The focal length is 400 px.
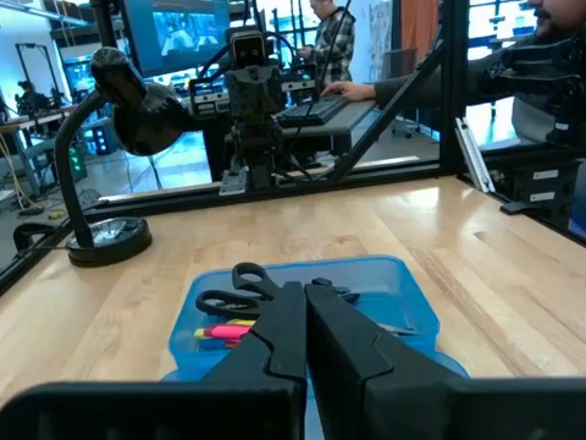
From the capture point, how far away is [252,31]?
55.7 centimetres

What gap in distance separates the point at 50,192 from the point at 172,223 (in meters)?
3.592

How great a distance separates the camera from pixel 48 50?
13.972ft

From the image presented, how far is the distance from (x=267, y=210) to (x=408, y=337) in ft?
1.311

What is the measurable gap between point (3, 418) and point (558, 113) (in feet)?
2.878

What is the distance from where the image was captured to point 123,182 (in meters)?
3.226

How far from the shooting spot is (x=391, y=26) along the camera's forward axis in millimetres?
3817

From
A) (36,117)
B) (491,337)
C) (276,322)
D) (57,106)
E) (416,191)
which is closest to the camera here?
(276,322)

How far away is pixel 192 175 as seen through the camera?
310.2cm

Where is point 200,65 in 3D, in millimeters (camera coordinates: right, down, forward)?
(-302, -502, 1270)

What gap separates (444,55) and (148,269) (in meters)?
0.587

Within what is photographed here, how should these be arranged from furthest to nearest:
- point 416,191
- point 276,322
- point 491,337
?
point 416,191, point 491,337, point 276,322

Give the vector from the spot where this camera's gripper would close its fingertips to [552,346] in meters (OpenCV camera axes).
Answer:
(0.205, 0.081, 0.219)

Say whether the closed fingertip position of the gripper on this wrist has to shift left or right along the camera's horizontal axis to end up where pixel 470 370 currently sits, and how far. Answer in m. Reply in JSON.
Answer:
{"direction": "right", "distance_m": 0.134}

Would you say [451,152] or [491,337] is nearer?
[491,337]

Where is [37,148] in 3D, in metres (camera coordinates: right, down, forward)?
(-2.363, -0.660, 3.460)

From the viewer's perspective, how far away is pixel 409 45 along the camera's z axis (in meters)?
3.755

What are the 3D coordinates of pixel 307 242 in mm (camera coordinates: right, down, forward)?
(18, 32, 554)

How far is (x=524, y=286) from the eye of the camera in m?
0.406

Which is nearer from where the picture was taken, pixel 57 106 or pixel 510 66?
pixel 510 66

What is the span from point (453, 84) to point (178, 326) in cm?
59.6

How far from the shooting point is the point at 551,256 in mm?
454

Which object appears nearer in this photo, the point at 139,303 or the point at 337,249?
the point at 139,303

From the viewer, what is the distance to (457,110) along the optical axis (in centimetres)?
70.5

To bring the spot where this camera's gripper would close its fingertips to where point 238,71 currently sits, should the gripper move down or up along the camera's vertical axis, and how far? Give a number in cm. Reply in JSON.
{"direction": "up", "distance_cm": 22.0}

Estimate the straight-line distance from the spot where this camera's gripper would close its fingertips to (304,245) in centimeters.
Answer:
43.7

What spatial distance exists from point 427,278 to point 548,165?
479 millimetres
